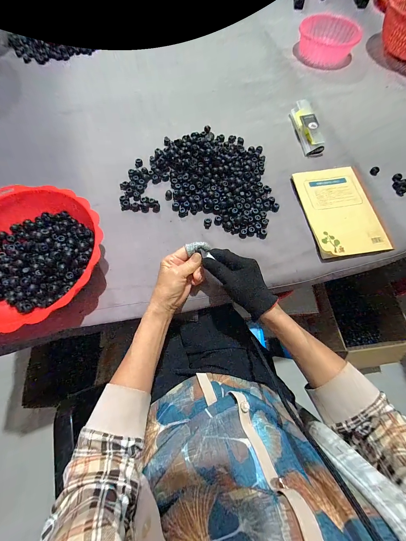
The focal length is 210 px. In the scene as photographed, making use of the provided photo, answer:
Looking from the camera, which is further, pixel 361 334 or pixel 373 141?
pixel 361 334

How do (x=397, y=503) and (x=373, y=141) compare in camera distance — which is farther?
(x=373, y=141)

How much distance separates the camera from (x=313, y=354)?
30.9cm

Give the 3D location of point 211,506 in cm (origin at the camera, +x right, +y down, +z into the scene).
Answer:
(0.7, 19.9, 18.0)

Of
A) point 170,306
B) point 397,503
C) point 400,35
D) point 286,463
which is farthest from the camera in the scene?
point 400,35

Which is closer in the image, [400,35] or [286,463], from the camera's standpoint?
[286,463]

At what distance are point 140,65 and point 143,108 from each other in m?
0.170

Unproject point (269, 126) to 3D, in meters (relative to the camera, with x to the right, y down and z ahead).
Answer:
(0.180, -0.390, 0.579)

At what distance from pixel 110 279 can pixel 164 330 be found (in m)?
0.145

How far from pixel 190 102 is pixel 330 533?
2.722 ft

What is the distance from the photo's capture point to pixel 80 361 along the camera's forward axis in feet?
2.164

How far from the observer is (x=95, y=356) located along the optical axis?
665mm

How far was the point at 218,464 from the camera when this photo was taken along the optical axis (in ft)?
0.759

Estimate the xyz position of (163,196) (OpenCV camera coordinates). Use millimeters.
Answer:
(-85, -158, 454)

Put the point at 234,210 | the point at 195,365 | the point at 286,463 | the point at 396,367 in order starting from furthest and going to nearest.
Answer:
the point at 396,367
the point at 234,210
the point at 195,365
the point at 286,463

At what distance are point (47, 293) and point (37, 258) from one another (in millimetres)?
64

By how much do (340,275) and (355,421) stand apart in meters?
0.248

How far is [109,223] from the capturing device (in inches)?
17.03

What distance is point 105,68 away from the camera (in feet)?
2.110

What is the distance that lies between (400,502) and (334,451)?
0.267 ft

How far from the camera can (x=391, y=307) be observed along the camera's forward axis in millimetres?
723

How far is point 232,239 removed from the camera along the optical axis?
0.426m

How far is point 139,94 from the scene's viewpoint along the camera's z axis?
1.998 feet
